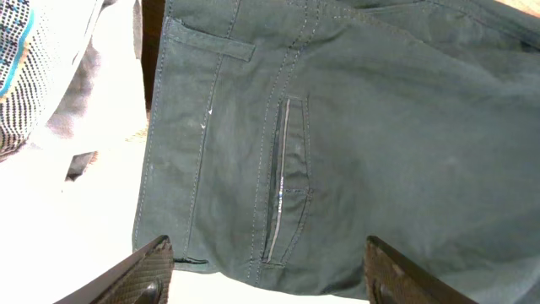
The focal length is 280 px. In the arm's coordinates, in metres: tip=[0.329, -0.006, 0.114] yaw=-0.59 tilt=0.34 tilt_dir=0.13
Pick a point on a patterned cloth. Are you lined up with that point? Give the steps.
Patterned cloth: pixel (17, 76)
Going straight down, the gripper lands at: (228, 160)
Error right in the picture ≈ -0.099 m
Error up in the picture ≈ 0.058 m
Picture right, in the arm's axes = (cos(yaw), sin(yaw)) = (cos(-0.59), sin(-0.59)) = (0.831, -0.556)
Picture up, in the arm's axes = (-sin(yaw), cos(yaw)) = (0.556, 0.831)
Move = error right * picture right + error up * picture up = -0.099 * (0.831, -0.556) + 0.058 * (0.556, 0.831) = (-0.050, 0.103) m
Target = tip + move = (0.329, -0.006) + (-0.050, 0.103) = (0.279, 0.097) m
Length of the move = sqrt((-0.050)^2 + 0.103^2) = 0.114 m
Lined up (within 0.02 m)? 0.114 >= 0.02, so no
